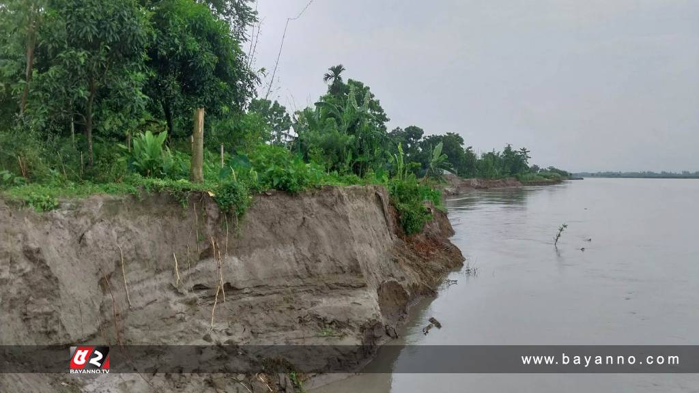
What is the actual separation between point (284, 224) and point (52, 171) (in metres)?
3.04

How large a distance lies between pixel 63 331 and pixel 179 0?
7591 mm

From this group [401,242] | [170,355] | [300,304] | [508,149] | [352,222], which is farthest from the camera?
[508,149]

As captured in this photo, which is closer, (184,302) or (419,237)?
(184,302)

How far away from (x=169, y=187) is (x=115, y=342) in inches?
74.9

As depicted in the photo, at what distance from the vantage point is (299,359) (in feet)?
21.1

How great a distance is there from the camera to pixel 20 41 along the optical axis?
7.14 m

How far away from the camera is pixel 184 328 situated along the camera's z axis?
19.0 feet

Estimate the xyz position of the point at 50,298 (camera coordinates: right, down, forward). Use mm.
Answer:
(-3031, 1036, 4953)

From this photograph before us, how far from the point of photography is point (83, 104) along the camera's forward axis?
7398mm

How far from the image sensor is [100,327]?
523cm

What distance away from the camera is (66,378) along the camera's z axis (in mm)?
4898

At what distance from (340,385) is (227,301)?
186 centimetres

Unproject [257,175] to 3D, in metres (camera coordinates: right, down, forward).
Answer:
(-1.34, -0.31, 7.06)

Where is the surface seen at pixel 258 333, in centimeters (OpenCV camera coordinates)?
(-117, 177, 627)

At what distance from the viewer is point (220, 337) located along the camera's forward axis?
235 inches

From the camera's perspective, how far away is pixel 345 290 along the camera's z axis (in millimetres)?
7355

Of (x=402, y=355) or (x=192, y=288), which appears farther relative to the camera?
(x=402, y=355)

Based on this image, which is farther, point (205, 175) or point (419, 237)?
point (419, 237)

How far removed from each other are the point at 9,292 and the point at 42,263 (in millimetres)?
373

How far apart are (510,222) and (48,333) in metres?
21.5

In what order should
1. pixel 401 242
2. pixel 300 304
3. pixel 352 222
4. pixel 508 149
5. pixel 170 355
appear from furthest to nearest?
pixel 508 149 → pixel 401 242 → pixel 352 222 → pixel 300 304 → pixel 170 355

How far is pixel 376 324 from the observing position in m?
7.36
